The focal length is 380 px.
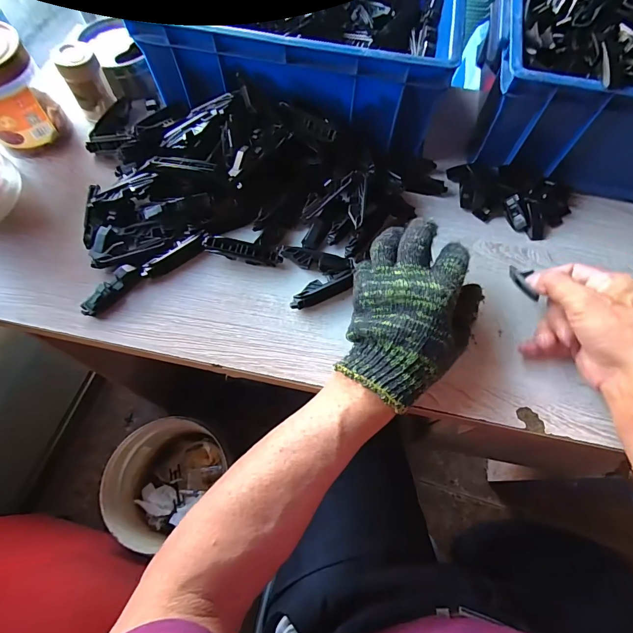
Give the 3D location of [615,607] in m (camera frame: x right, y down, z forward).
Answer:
(0.459, 0.447, 0.581)

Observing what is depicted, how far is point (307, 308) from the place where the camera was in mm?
393

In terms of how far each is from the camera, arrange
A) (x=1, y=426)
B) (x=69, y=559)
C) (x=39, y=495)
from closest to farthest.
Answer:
(x=69, y=559), (x=39, y=495), (x=1, y=426)

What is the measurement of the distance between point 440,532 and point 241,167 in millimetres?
1028

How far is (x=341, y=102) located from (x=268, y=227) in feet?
0.526

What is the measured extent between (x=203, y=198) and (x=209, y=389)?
0.834m

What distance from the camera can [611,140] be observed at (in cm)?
39.7

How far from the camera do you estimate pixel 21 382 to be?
115.4 cm

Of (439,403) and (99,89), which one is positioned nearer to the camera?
(439,403)

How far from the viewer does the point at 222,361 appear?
1.200 ft

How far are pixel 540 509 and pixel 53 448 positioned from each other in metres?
1.255

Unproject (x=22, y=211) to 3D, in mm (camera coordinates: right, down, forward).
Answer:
(-343, -123, 441)

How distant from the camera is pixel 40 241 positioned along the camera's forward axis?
1.369ft

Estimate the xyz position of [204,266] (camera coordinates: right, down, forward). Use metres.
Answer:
(-0.120, -0.054, 0.406)

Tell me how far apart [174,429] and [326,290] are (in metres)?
0.764

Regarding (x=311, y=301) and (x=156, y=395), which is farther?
(x=156, y=395)

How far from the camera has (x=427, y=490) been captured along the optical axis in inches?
40.32

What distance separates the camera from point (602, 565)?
2.006ft

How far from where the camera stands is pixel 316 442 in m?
0.302

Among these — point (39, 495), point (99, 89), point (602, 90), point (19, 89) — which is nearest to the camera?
point (602, 90)

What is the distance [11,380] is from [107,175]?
39.11 inches

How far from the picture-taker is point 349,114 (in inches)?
16.90
